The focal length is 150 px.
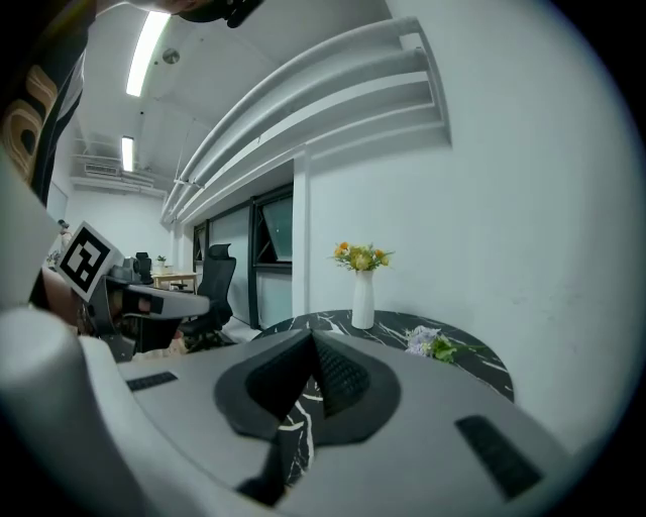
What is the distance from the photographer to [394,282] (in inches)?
29.87

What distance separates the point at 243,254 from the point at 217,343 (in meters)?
1.158

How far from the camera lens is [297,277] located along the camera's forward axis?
1053 millimetres

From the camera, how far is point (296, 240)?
3.473 feet

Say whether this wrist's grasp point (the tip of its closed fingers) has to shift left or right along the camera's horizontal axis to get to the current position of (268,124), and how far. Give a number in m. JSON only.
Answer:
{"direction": "left", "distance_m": 0.354}

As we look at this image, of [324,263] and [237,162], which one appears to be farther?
[237,162]

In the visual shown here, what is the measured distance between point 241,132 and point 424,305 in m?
1.743

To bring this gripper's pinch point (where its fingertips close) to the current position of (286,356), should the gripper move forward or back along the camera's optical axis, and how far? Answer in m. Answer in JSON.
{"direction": "back", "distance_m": 0.030}

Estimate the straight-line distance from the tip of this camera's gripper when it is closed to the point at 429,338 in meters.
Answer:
0.390

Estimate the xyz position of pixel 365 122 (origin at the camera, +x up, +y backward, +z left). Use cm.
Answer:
(93.4, -82.2, -33.5)

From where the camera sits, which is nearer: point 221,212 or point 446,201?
point 446,201

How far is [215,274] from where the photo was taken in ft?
4.837

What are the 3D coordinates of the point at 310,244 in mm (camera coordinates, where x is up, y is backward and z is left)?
(91, -1050, 48)

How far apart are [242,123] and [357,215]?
1.309 m

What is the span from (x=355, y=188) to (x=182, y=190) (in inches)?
110.31

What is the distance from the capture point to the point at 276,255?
1.845m

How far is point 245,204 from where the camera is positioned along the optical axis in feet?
6.378

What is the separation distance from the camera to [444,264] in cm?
62.3

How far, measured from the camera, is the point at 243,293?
1.979 m

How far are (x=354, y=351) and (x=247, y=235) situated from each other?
2125mm

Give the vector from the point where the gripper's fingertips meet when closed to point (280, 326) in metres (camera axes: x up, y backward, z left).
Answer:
(-0.238, -0.497, 0.150)

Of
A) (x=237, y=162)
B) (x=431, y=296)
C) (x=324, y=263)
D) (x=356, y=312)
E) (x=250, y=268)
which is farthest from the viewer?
(x=250, y=268)

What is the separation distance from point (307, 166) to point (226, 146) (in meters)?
0.823

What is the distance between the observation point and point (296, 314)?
3.457 feet

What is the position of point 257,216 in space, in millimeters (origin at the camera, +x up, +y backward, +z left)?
(516, -1796, 740)

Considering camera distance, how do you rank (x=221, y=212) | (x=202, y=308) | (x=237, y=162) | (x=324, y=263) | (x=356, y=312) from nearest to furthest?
(x=202, y=308)
(x=356, y=312)
(x=324, y=263)
(x=237, y=162)
(x=221, y=212)

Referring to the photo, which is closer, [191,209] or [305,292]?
[305,292]
